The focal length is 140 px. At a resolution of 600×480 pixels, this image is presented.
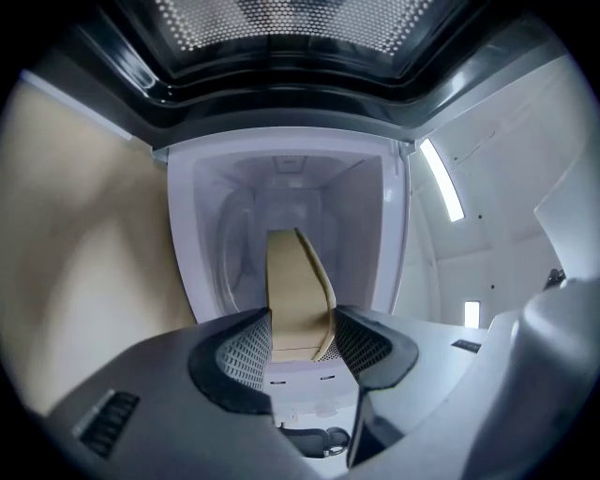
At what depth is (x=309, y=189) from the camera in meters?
0.365

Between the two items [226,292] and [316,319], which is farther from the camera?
[226,292]

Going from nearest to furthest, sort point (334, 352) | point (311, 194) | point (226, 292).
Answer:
point (226, 292) → point (334, 352) → point (311, 194)

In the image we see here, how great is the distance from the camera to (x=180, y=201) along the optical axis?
4.09 inches

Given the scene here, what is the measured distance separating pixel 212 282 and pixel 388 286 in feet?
0.629

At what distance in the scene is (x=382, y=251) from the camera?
13.1cm

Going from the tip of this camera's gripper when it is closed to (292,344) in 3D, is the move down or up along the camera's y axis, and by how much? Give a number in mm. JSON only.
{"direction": "down", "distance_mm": 30}

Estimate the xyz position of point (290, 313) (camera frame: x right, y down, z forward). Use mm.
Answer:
(-8, 53, 94)

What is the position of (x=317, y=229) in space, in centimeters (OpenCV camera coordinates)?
(4.4, -2.7, 39.0)

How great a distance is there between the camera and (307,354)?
0.101 m

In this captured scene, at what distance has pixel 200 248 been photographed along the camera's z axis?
118 millimetres

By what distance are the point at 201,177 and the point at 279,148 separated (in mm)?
79

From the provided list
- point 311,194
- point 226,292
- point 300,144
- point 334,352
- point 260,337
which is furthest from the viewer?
point 311,194

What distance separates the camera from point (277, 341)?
9.5 cm

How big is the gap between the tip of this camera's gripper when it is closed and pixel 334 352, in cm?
14.9

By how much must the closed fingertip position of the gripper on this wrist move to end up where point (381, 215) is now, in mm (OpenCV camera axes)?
(68, -76, 14)

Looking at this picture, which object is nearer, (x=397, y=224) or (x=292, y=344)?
(x=292, y=344)

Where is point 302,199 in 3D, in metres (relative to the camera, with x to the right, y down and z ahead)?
(0.002, -0.107, 0.370)

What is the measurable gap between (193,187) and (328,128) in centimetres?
12.9

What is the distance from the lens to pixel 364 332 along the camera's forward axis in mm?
64

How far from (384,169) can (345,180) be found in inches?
3.24

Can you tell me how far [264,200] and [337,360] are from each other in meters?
0.379

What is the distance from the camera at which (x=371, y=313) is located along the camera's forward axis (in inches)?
2.93

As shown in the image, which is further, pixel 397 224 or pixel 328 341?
pixel 397 224

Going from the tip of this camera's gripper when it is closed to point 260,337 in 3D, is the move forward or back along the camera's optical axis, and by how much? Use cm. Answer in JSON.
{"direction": "back", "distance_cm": 3.1}

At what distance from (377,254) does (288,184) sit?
0.922ft

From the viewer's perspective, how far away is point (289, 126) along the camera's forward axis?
0.292 ft
